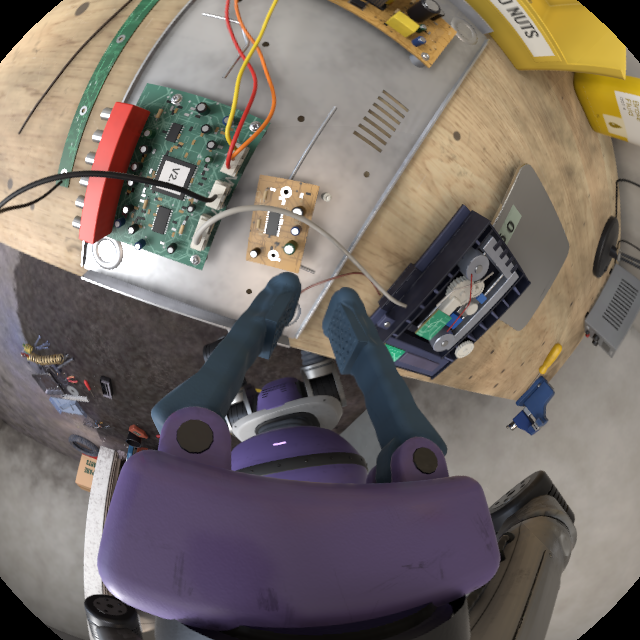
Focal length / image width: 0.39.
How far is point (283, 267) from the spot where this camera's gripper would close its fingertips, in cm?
4.9

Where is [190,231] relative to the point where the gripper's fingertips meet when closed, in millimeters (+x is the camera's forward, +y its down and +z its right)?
(5, -49, -81)

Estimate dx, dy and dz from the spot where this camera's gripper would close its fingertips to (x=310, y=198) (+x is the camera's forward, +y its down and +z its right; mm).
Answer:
(8, -67, -2)

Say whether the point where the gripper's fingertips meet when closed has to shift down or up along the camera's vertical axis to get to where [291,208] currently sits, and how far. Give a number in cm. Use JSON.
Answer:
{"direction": "up", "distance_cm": 6.3}

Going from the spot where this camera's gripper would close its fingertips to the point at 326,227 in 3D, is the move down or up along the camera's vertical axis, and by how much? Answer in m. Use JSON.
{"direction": "up", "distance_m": 0.058}

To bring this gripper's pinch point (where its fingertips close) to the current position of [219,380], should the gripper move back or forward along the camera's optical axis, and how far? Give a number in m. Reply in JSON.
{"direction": "back", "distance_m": 0.068}

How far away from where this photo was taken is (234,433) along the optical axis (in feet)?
2.582

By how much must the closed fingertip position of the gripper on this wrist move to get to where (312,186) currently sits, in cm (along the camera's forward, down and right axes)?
(0.4, -7.4, -0.1)

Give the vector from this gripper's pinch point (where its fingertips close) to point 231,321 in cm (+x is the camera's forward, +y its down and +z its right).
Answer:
(5.8, 1.1, -6.8)

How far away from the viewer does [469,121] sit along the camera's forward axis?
137 millimetres

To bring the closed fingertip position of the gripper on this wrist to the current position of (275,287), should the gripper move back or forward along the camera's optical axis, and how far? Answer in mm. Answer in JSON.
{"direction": "back", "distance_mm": 21}

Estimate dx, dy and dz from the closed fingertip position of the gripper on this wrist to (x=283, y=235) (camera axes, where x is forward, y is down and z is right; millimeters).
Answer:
(23, -47, -20)

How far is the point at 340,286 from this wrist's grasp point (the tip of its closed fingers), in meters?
0.078

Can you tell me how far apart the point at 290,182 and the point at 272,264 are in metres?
0.059

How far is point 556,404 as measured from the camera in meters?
0.787

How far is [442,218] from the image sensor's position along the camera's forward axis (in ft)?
0.622

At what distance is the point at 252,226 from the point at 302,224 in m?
0.035

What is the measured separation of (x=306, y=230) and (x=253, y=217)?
38 mm

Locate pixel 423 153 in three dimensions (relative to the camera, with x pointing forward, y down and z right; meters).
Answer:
(0.152, -0.131, 0.082)

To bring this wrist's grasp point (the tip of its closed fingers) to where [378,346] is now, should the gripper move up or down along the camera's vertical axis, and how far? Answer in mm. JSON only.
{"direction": "down", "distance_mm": 21}
